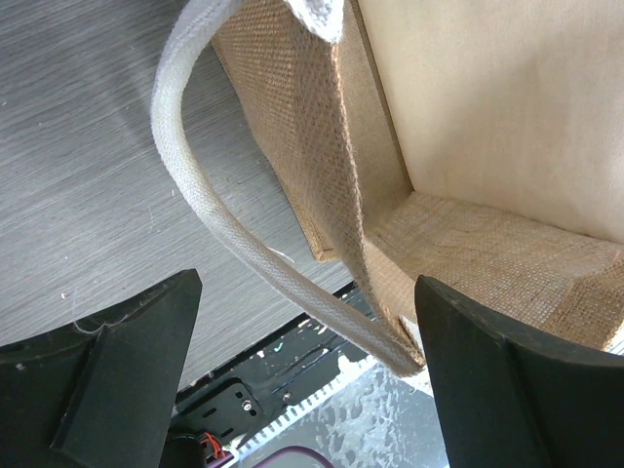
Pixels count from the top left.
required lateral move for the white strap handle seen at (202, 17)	left
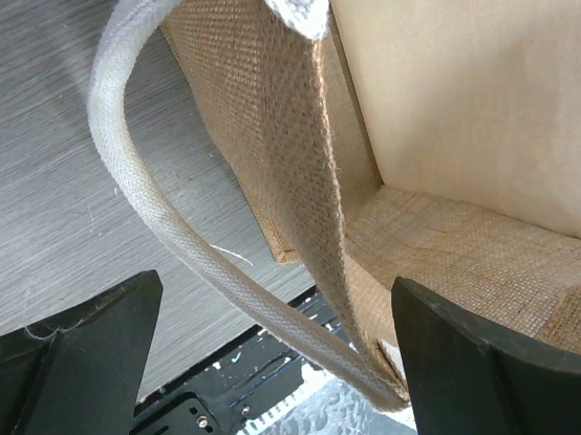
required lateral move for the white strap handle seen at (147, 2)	left
